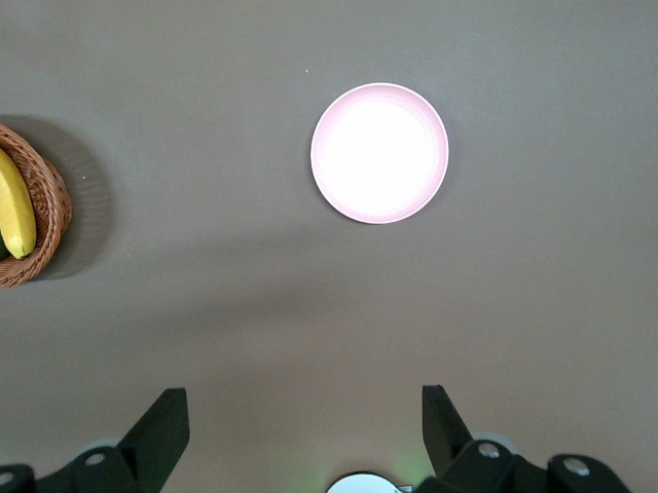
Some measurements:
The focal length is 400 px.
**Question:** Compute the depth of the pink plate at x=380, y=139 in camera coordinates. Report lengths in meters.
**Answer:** 0.579 m.

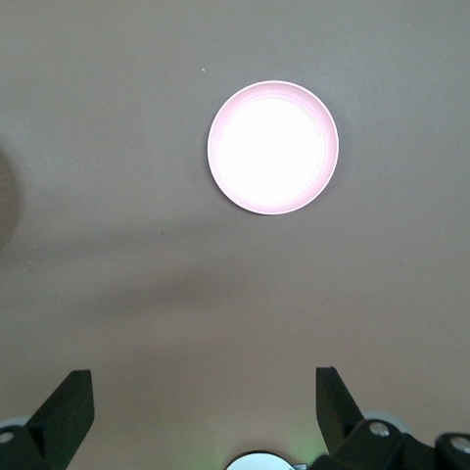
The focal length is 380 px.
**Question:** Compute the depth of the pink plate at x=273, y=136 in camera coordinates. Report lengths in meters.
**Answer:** 0.582 m.

